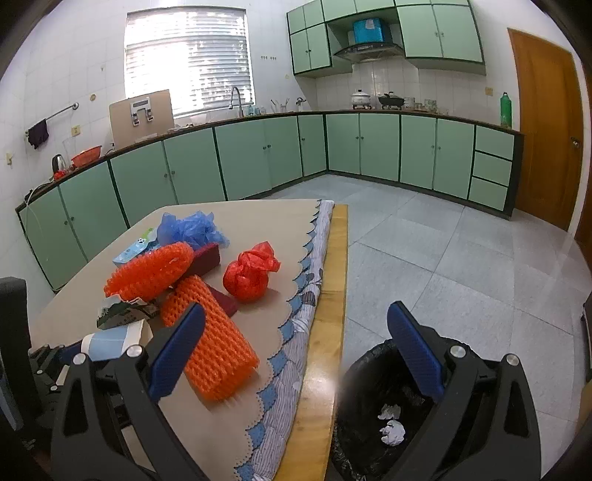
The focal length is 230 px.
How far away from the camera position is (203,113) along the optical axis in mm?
1883

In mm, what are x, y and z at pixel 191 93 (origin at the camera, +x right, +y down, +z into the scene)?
(-1048, -1466, 1715)

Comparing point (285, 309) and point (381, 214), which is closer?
point (285, 309)

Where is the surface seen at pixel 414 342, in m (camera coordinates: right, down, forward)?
(0.048, 0.041, 0.077)

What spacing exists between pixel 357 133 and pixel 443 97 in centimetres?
107.4

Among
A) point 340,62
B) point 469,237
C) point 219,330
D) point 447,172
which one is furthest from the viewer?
point 340,62

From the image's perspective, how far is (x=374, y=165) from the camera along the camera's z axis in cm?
215.1

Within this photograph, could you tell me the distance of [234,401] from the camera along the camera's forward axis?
0.489 feet

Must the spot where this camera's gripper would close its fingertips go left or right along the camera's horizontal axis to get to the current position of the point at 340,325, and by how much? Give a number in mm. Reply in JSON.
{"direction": "right", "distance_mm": 45}

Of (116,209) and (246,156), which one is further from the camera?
(246,156)

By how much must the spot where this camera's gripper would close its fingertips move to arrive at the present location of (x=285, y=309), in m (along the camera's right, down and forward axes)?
(-0.015, 0.036, 0.108)

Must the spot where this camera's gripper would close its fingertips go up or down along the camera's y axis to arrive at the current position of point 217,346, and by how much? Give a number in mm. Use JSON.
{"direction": "down", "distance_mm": 49}

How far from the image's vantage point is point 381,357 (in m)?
0.379

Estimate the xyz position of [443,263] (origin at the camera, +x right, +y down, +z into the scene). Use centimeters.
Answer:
(76.7, 11.3, 101.0)

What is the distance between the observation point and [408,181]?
1946mm

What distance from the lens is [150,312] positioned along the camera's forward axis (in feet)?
0.684

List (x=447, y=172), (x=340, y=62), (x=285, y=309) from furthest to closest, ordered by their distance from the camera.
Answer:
(x=340, y=62) > (x=447, y=172) > (x=285, y=309)

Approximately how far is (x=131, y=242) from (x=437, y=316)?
1.039 meters

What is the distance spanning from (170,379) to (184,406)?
0.404ft

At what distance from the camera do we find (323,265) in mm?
306

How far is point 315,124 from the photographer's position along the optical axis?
226.8 cm

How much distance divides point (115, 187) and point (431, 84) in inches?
118.62

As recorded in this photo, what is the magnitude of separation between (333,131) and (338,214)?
7.312 ft

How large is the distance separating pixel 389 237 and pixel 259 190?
1.279 meters

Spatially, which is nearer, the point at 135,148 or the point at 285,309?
the point at 285,309

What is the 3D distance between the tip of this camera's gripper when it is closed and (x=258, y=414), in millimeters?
105

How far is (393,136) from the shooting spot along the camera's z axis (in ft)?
6.075
